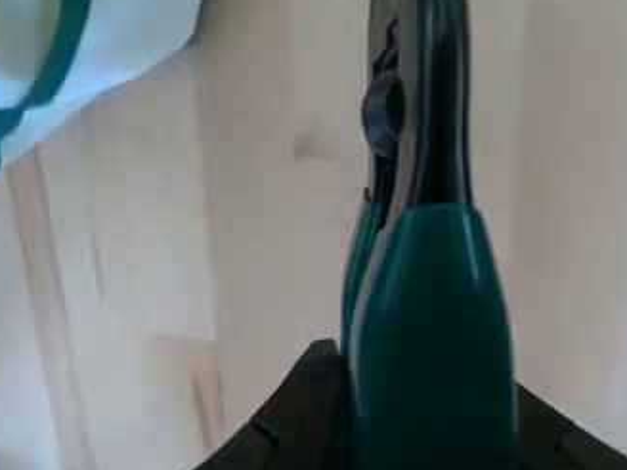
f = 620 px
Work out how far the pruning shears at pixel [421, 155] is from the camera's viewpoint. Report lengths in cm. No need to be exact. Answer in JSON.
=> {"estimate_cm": 7}
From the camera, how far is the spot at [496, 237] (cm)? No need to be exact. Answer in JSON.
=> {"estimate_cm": 25}
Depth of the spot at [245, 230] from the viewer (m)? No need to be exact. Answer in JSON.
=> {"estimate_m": 0.29}
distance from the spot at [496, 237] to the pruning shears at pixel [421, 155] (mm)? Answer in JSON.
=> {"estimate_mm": 192}
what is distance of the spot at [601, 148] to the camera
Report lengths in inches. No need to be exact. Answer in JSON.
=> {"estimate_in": 9}
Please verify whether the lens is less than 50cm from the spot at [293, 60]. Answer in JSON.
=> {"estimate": true}
